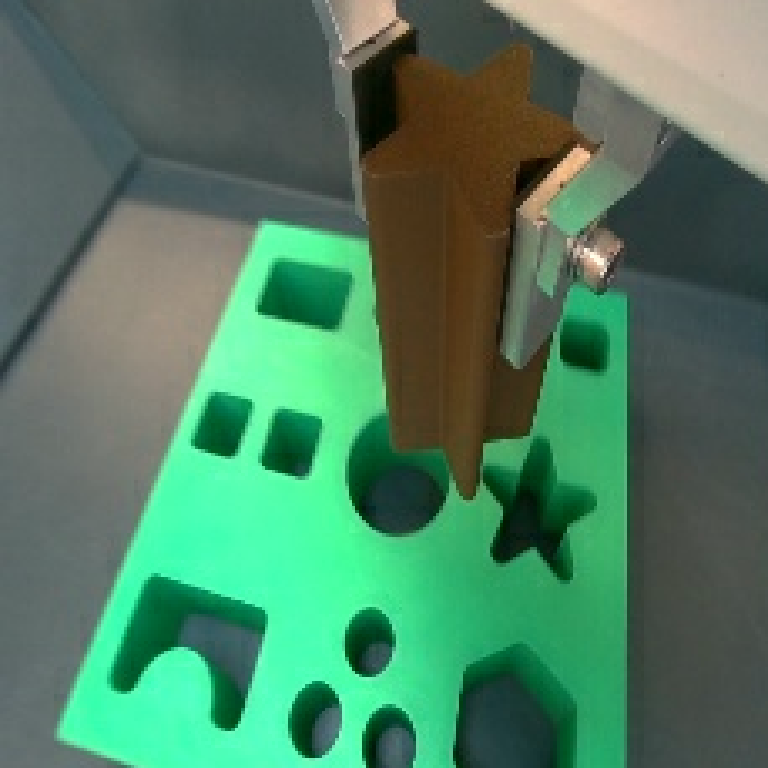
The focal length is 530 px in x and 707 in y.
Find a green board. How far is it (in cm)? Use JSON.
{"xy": [357, 615], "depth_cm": 23.1}
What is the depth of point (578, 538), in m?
0.24
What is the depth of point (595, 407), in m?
0.27
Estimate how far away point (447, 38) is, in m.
0.31
